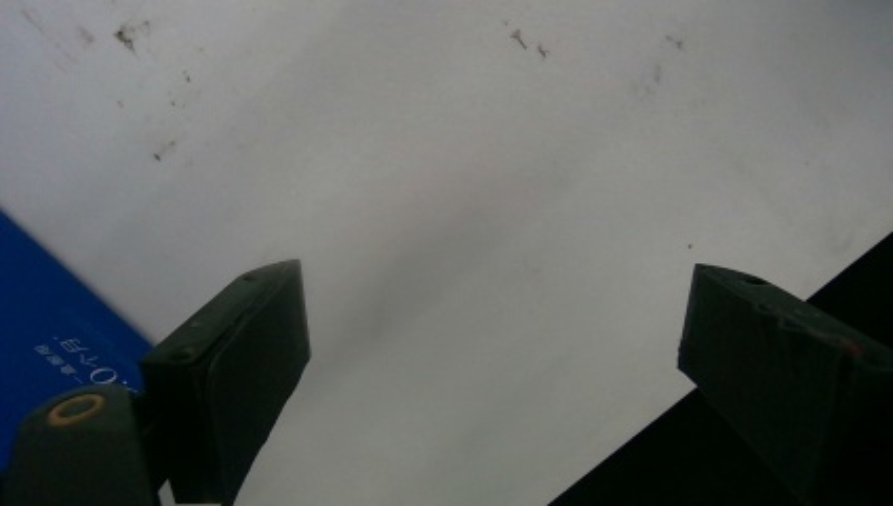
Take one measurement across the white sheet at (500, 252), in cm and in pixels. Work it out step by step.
Actual span ≈ 33.1 cm
Opposite edges: (53, 252), (864, 252)
Span in pixels = 864 - 53 = 811 px
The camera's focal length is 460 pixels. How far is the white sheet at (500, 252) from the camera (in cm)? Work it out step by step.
Distance from the camera = focal length · actual span / span in pixels = 460 · 33.1 / 811 = 18.8 cm
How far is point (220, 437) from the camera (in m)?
0.066
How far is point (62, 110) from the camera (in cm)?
16.6
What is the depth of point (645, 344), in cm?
19.6
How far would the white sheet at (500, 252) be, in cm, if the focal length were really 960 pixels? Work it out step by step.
Distance from the camera = focal length · actual span / span in pixels = 960 · 33.1 / 811 = 39.2 cm
